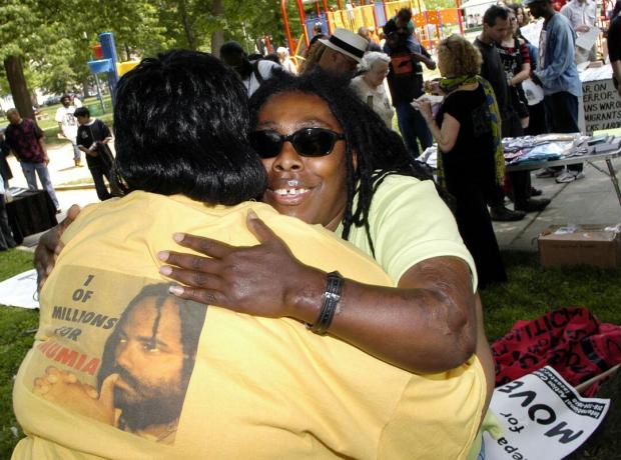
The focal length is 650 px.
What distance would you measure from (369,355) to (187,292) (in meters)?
0.35

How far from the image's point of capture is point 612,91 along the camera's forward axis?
740cm

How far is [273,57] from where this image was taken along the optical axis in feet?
24.6

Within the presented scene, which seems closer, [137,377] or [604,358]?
[137,377]

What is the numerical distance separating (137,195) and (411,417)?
0.69m

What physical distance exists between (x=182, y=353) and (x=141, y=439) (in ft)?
0.52

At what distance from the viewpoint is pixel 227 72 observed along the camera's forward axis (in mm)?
1405

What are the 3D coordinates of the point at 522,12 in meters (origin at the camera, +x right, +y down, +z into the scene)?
(3.47, -3.56, 10.61)

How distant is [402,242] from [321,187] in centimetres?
50

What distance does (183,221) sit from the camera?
1212 mm

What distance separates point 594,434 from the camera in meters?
2.94

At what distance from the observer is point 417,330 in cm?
119

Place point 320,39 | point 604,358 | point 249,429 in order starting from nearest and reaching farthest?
point 249,429 < point 604,358 < point 320,39

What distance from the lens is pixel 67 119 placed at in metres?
18.7

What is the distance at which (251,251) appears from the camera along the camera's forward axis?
3.85 feet

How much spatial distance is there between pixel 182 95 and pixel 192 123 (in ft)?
0.22

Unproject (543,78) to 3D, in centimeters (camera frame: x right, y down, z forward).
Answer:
(269, -175, 750)

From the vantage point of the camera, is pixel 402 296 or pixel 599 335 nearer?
pixel 402 296

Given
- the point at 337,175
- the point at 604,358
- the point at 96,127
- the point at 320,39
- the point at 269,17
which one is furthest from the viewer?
the point at 269,17

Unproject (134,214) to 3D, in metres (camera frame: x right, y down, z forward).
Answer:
(-0.34, -0.03, 1.24)

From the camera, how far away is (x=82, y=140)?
11.9 metres

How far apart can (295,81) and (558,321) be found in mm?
2608

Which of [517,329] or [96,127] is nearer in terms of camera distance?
[517,329]
